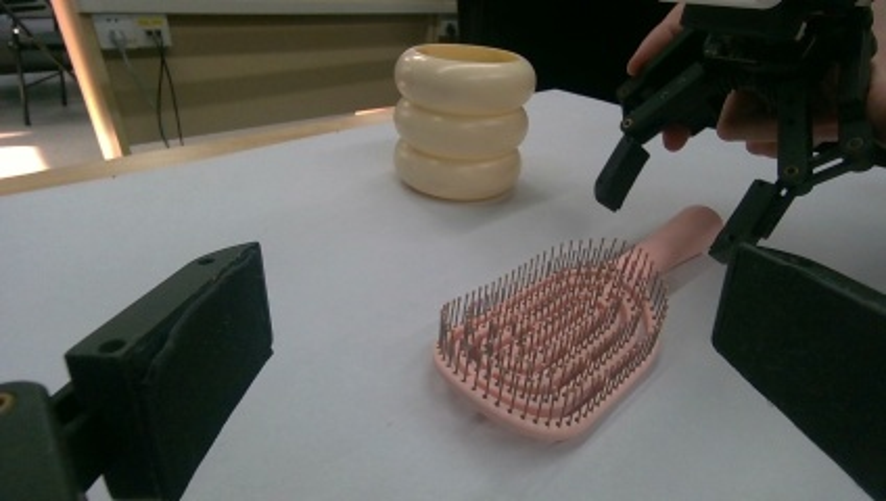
A grasp on the cream holder at [467, 84] requires a jaw opening of about 3.8 inches.
Seen from the camera, of the handle at [682, 239] and the pink brush at [546, 349] the further one is the handle.
The cream holder at [467, 84] is at a depth of 11.7 inches.
